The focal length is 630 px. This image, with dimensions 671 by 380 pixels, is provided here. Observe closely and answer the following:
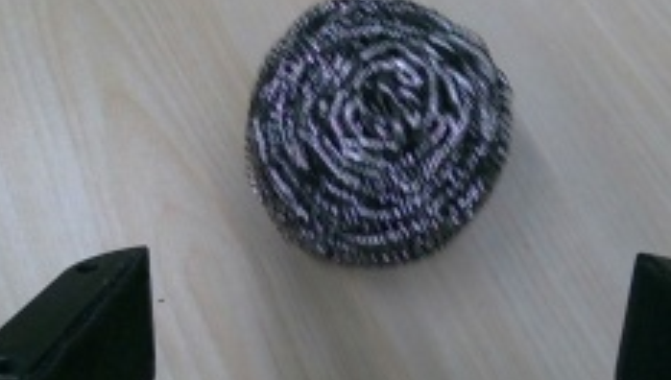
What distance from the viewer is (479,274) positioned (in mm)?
161

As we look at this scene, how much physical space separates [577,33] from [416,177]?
8.2cm

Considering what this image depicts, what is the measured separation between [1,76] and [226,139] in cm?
6.8

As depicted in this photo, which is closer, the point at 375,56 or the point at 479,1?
the point at 375,56

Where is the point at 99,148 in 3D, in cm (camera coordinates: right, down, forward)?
(-6.5, -1.1, 17.2)

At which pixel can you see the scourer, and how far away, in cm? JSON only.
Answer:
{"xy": [378, 125], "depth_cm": 13.0}

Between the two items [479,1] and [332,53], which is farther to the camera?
[479,1]

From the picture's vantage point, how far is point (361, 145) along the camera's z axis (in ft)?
0.42

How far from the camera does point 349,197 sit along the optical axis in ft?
0.42

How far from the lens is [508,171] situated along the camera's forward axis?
16.9 centimetres

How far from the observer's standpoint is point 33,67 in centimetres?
17.9

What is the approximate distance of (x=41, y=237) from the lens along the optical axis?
16.5 centimetres

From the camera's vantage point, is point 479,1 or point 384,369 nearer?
point 384,369

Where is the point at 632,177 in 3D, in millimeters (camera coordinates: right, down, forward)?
(79, -3, 167)

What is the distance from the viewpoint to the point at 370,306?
0.16m

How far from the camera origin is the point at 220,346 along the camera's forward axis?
0.16 metres

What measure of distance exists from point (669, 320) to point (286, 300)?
95 mm

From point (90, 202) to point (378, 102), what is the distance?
8.6cm
